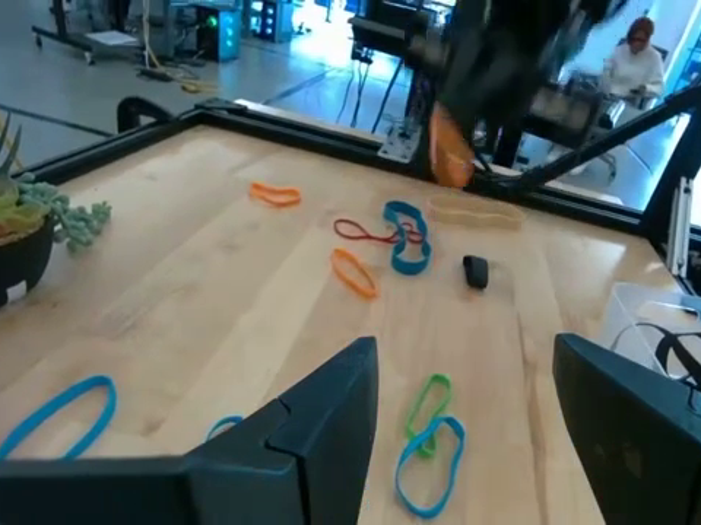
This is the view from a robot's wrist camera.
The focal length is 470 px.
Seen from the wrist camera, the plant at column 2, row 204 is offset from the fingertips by 28 centimetres to the left.
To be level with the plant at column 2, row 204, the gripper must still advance 20 centimetres.
